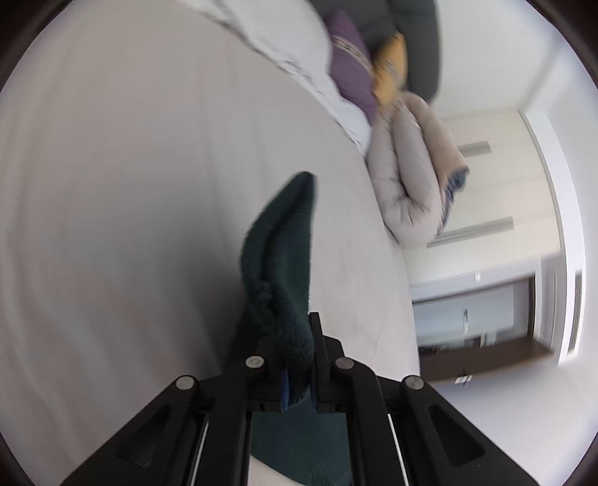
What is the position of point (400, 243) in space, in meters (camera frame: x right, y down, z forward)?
(0.434, -0.064, 0.916)

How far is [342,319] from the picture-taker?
0.274 metres

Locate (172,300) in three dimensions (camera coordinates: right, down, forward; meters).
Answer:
(-0.063, 0.020, 0.100)

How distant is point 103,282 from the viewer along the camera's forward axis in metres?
0.070

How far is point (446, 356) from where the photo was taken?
5.730 feet

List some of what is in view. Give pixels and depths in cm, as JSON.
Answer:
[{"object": "white bed", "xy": [131, 187], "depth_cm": 8.7}]

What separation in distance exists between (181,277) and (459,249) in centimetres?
222.8

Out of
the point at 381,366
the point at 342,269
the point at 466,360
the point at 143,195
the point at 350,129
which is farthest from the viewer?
the point at 466,360

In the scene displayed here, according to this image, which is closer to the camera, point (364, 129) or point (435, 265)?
point (364, 129)

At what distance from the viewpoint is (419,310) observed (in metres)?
2.560

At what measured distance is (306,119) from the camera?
319mm

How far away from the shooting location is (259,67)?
0.740 feet

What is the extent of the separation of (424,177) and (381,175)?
14.9cm

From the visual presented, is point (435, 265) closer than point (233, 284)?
No

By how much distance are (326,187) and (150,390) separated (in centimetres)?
31.6

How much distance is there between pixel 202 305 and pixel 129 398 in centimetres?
6.5

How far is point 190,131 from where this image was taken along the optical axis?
4.85 inches

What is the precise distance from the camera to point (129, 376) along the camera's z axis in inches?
2.73
